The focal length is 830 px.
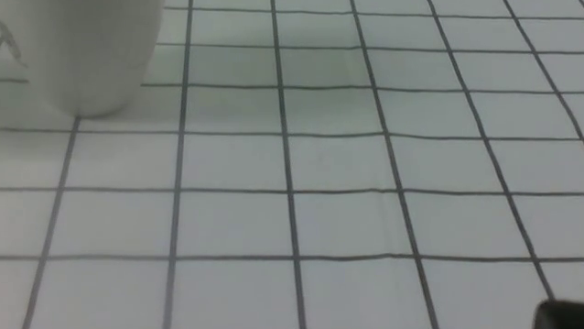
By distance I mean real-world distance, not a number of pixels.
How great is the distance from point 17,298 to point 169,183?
0.265ft

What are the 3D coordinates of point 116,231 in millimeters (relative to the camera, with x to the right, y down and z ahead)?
(-69, 26, 332)

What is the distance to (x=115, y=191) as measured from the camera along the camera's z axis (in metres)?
0.35

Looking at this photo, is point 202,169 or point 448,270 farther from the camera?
point 202,169

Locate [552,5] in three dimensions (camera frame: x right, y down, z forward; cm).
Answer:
(16.1, -9.8, 50.6)

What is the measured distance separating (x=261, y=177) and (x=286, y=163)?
15 mm

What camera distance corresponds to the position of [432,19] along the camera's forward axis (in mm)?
482

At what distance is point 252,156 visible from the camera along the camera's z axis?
1.228ft

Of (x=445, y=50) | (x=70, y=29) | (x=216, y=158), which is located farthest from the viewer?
(x=445, y=50)

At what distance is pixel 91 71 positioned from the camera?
0.36m

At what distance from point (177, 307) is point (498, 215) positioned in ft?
0.46

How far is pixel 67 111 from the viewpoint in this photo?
386 millimetres

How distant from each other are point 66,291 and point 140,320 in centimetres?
3.1

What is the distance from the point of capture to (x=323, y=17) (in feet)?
1.56

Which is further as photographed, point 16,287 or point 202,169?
point 202,169

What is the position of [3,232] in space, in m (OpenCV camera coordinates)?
(-0.112, 0.026, 0.328)

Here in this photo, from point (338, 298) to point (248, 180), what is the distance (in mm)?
75

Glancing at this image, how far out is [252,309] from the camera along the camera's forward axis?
0.996 ft

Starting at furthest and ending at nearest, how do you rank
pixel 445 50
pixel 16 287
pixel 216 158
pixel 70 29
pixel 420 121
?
pixel 445 50
pixel 420 121
pixel 216 158
pixel 70 29
pixel 16 287

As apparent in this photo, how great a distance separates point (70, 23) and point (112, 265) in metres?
0.10

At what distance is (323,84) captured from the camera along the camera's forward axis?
42.3 cm

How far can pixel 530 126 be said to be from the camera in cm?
40.3

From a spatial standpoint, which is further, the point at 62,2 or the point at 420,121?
the point at 420,121
